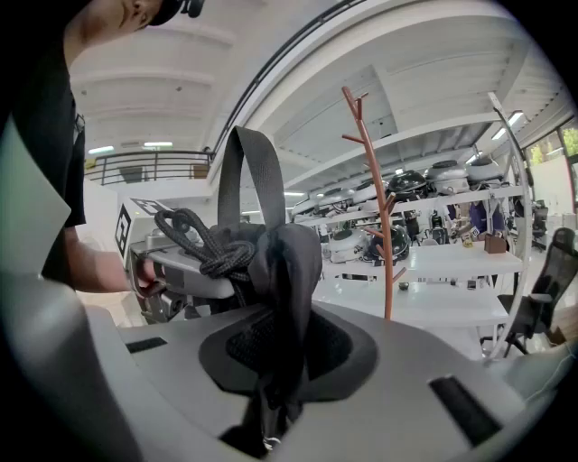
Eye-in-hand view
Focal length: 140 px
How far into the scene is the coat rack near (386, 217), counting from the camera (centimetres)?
49.0 centimetres
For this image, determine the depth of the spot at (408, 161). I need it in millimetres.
1015 millimetres
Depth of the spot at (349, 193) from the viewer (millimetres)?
1193 millimetres
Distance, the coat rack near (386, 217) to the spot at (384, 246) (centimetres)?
12.4 centimetres
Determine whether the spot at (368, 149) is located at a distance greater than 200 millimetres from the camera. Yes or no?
yes
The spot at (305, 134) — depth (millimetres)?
2082 millimetres
